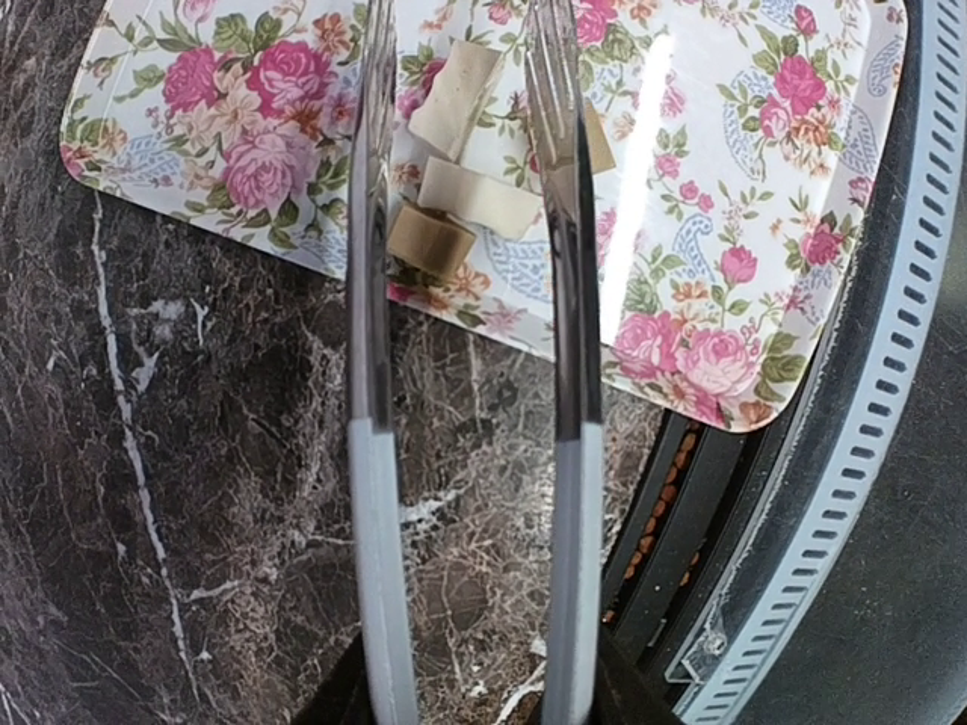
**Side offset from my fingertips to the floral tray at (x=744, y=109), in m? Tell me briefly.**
Best guess: 0.096 m to the right.

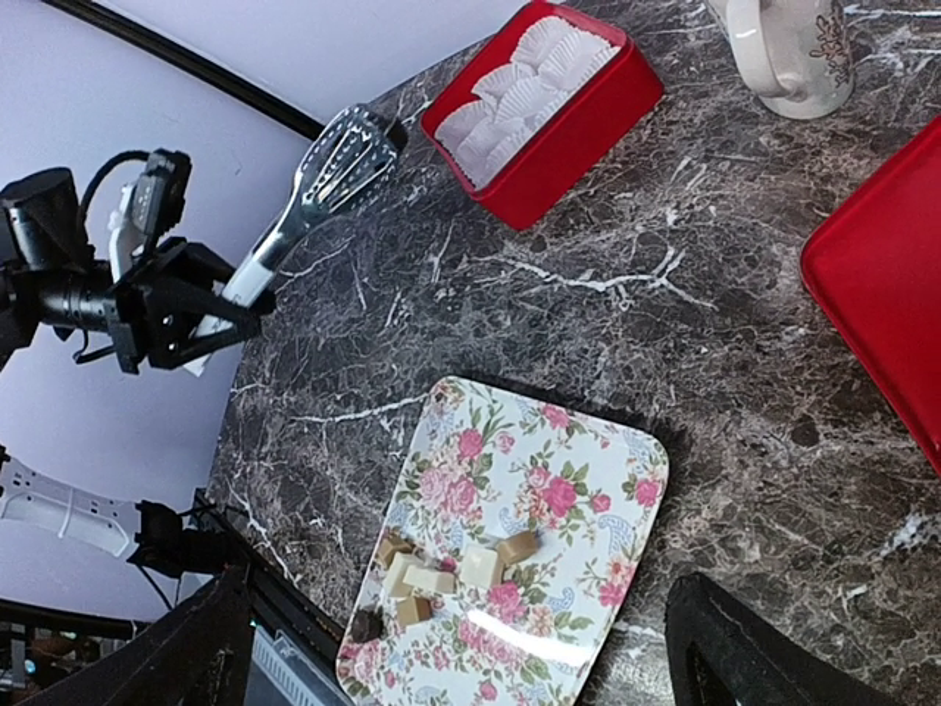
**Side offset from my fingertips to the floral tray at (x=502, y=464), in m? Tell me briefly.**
Best guess: 0.031 m to the right.

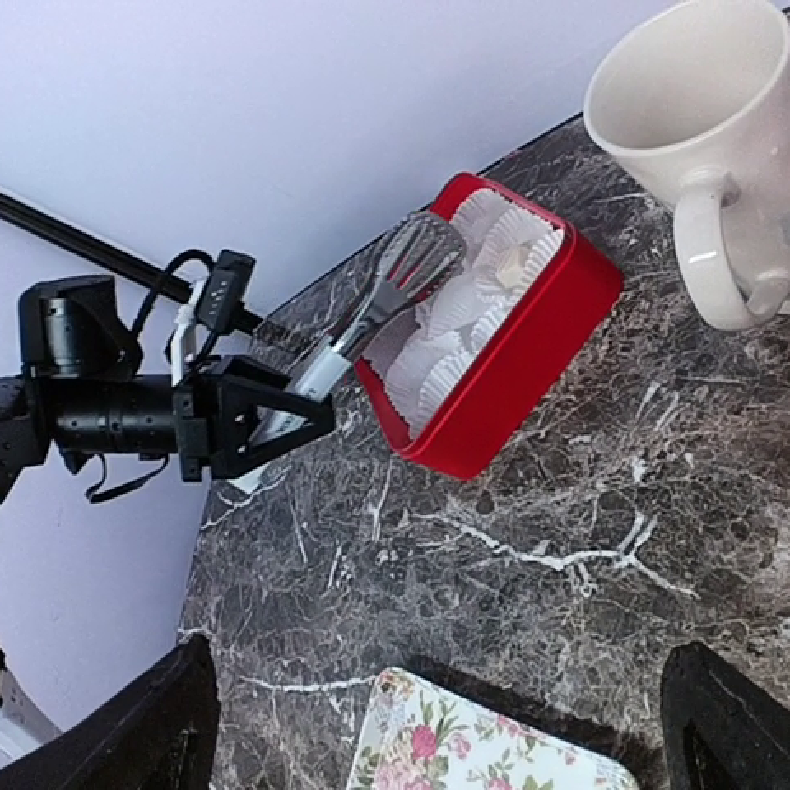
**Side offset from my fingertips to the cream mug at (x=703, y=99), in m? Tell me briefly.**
Best guess: 0.120 m to the right.

